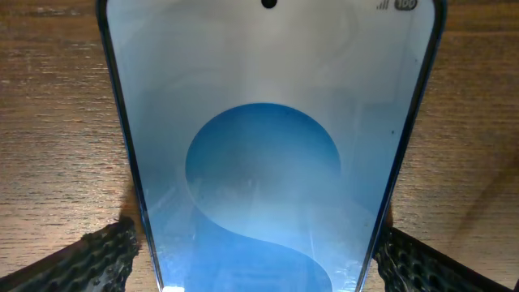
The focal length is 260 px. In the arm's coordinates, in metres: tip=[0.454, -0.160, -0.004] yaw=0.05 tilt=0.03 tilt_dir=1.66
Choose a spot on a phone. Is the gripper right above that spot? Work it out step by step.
Phone: at (269, 88)
Where the gripper would land: (257, 239)
Gap right in the image ≈ 0.003 m
Gap up in the image ≈ 0.056 m
Image right, in the arm's axes = (cos(yaw), sin(yaw)) = (cos(0.05), sin(0.05)) = (0.999, 0.050)
Image up, in the arm's axes = (-sin(yaw), cos(yaw)) = (-0.050, 0.999)
Move = gap right × image right + gap up × image up = 0.003 × (0.999, 0.050) + 0.056 × (-0.050, 0.999) = (0.000, 0.056) m
Goal = tip + move = (0.454, -0.160) + (0.000, 0.056) = (0.454, -0.104) m
Distance to move = √(0.000² + 0.056²) = 0.056 m
Lined up (within 0.02 m)? 0.056 ≥ 0.02, so no
